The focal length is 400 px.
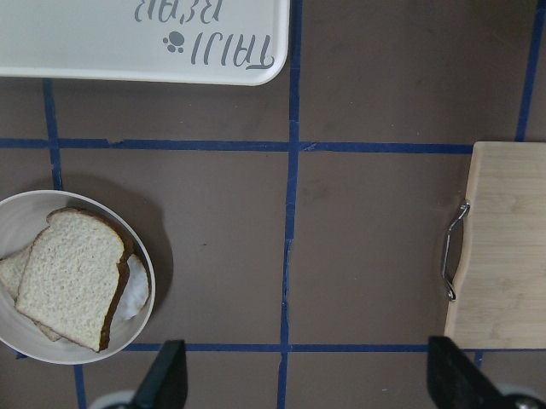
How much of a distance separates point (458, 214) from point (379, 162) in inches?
4.23

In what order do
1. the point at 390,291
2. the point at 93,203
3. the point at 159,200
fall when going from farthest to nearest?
the point at 390,291
the point at 159,200
the point at 93,203

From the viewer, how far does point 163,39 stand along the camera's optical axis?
0.38 meters

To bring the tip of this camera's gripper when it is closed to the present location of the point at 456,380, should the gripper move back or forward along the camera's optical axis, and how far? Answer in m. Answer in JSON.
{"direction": "back", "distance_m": 0.039}

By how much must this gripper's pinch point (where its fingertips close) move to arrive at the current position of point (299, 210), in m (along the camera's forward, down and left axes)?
(0.269, -0.051, -0.014)

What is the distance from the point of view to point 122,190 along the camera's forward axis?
1.382 ft

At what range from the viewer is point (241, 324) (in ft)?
1.52

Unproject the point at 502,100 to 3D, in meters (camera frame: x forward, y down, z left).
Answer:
(0.405, -0.106, -0.232)

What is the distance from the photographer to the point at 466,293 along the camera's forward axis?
1.452 ft

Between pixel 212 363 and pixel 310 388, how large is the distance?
0.404 ft

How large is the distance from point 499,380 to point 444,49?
40.1cm

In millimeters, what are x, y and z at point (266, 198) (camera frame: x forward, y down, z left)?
(425, -7, 9)

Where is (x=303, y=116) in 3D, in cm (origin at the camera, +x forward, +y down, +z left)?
(40.4, -9.0, -2.9)

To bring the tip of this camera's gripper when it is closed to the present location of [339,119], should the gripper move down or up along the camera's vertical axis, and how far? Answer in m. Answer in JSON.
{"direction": "up", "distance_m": 0.145}

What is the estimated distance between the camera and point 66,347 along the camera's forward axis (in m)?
0.45

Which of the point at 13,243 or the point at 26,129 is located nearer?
the point at 26,129

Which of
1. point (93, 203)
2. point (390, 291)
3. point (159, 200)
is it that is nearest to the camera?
point (93, 203)

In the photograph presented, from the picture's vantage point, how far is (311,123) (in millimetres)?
406

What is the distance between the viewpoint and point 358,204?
42.9 cm

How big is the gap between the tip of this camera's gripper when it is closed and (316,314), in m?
0.31

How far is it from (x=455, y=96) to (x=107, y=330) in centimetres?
42.8

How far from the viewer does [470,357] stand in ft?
1.58

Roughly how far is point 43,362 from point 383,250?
0.42m

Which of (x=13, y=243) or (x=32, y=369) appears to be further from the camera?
(x=32, y=369)

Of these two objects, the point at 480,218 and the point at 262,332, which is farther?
the point at 262,332

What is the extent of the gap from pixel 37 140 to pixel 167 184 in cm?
13.8

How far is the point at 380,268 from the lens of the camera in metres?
0.45
